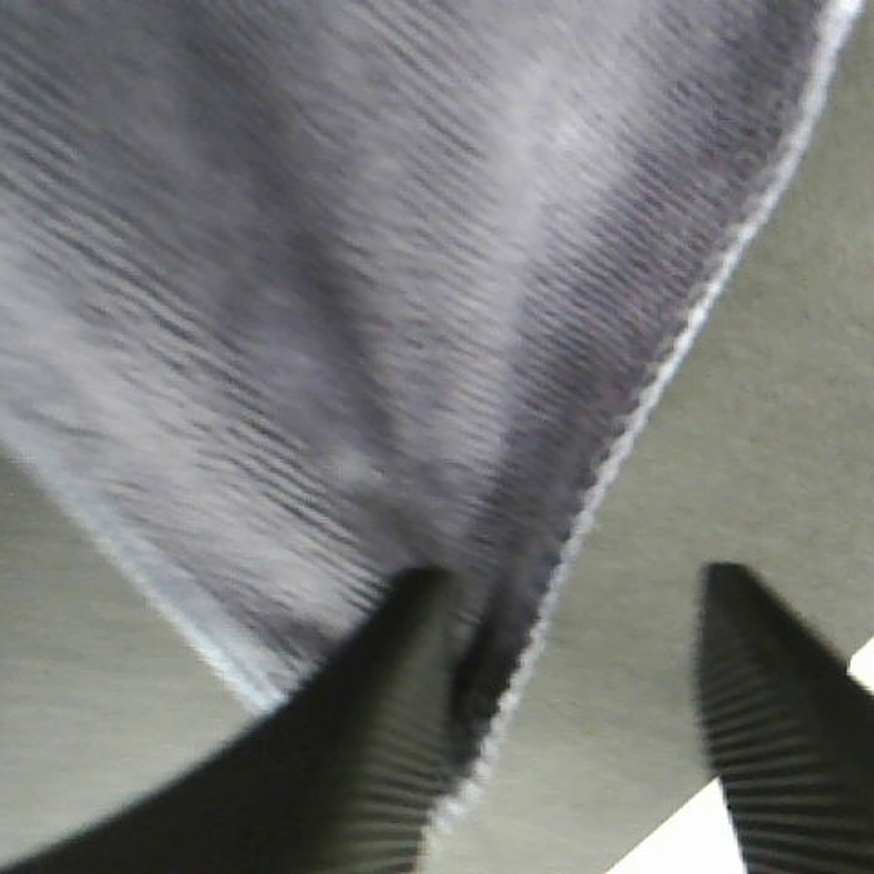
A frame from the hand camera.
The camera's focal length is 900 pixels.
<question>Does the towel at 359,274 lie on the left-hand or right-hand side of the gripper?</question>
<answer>left</answer>
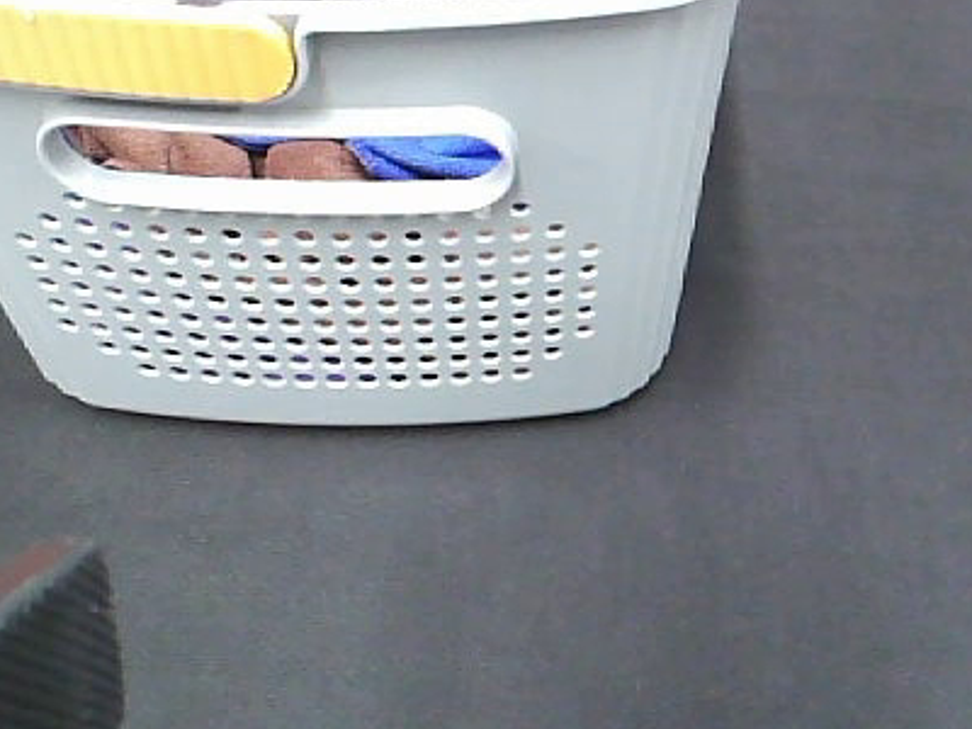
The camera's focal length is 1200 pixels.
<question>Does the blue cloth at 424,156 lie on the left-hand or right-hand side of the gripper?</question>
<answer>left</answer>
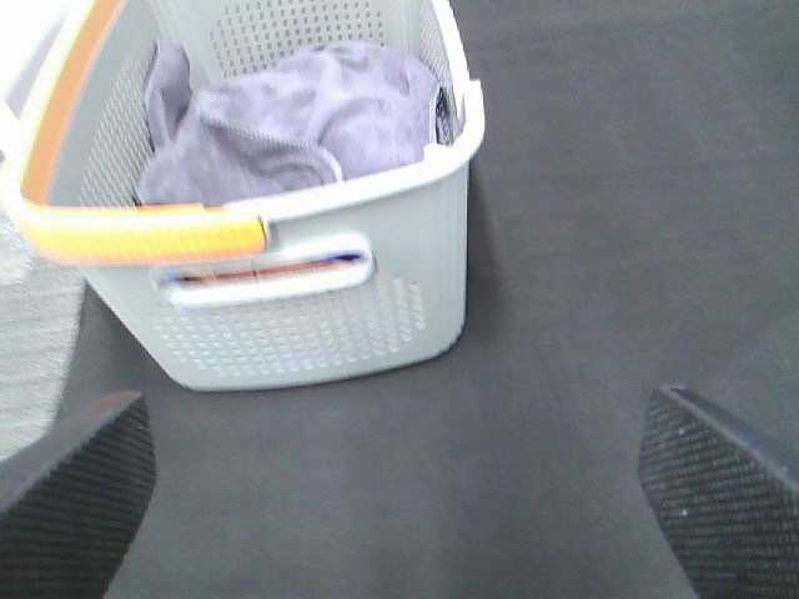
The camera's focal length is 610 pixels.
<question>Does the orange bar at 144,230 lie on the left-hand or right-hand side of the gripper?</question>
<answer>left</answer>
